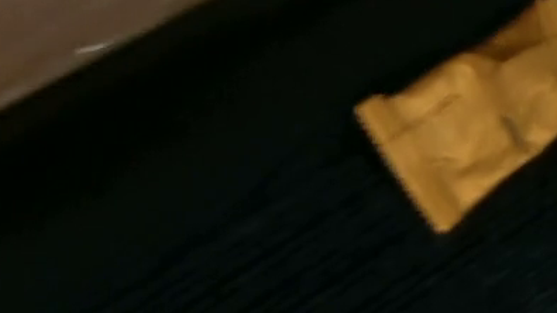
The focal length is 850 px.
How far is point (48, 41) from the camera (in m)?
0.25
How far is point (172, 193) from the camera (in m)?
0.30
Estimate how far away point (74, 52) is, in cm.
27.5
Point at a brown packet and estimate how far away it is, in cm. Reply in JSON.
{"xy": [492, 106], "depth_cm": 32.6}
